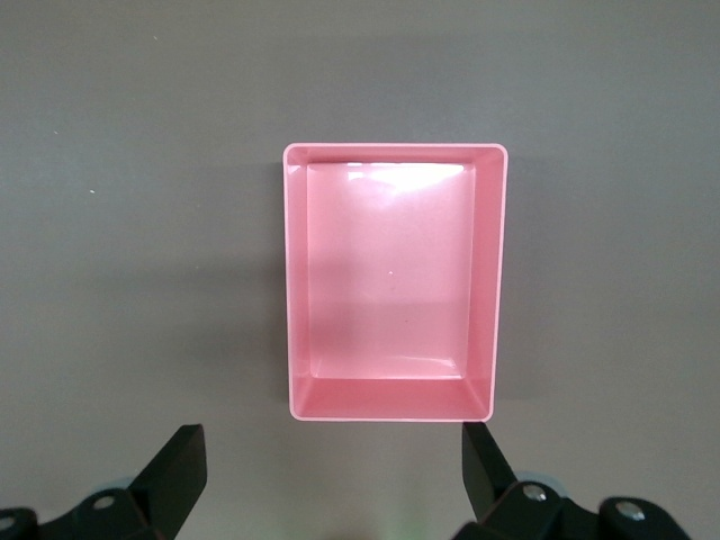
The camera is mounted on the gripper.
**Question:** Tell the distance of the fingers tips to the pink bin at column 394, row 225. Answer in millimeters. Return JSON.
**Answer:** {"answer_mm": 431}

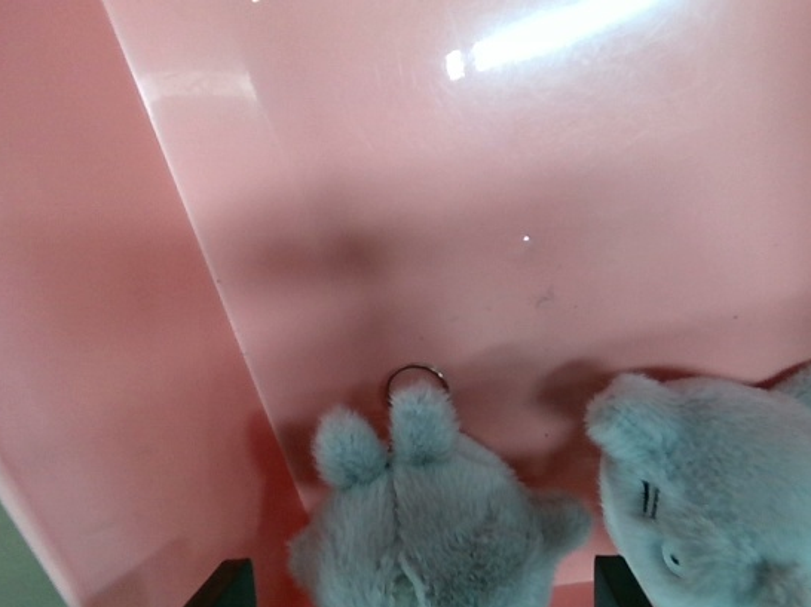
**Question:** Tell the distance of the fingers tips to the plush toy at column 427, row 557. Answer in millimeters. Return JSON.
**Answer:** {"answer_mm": 6}

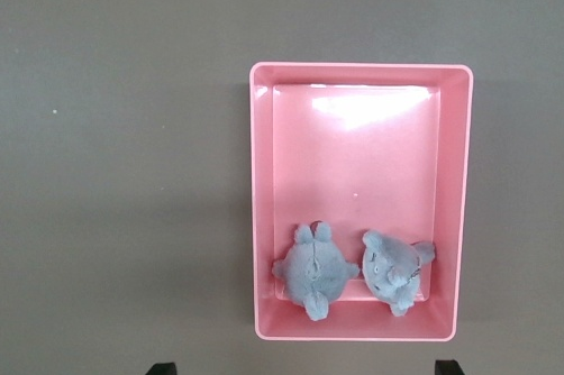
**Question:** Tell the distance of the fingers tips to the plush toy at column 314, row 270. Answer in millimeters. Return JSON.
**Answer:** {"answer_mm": 374}

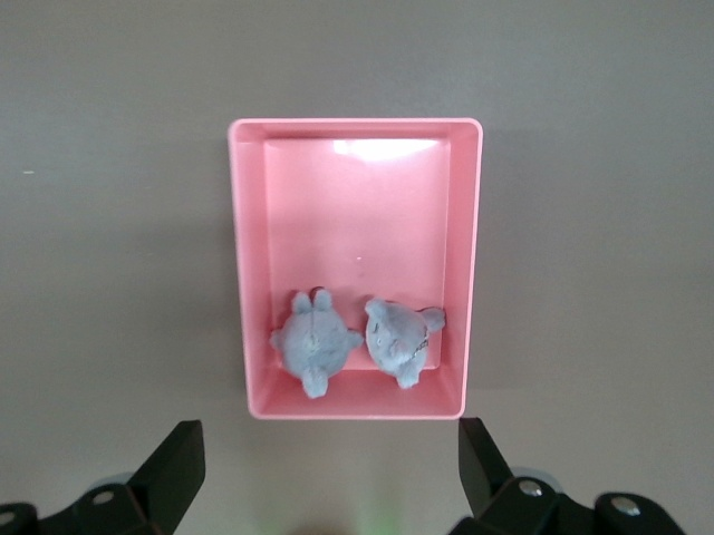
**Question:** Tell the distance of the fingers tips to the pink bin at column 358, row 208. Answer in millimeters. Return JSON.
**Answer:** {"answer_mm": 381}

